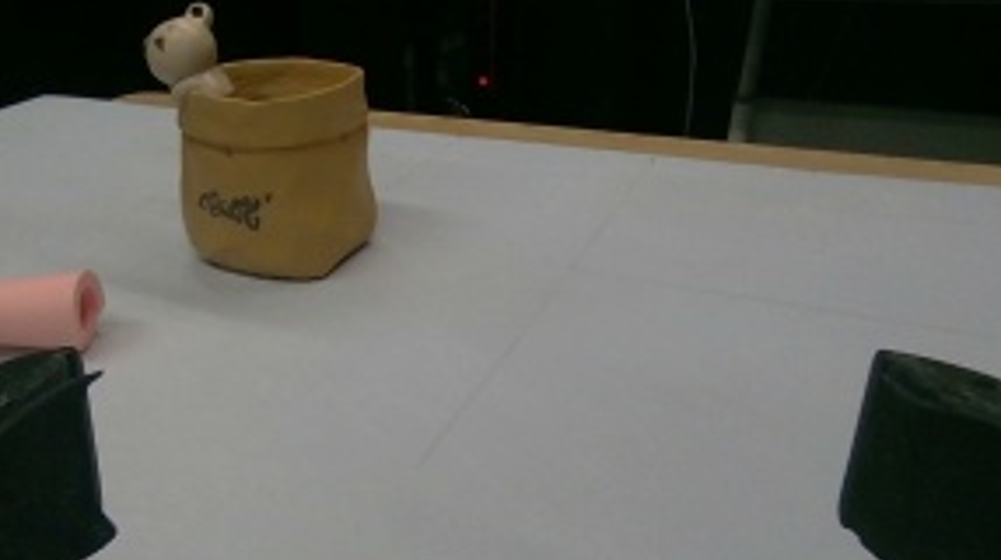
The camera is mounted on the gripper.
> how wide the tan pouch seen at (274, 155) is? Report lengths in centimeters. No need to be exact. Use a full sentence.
The estimated width of the tan pouch seen at (274, 155) is 8cm.
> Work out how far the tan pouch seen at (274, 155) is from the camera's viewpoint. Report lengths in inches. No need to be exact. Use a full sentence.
The distance from the camera to the tan pouch seen at (274, 155) is 11in.
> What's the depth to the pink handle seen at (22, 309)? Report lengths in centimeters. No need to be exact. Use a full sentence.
The camera sees the pink handle seen at (22, 309) at a depth of 27cm.
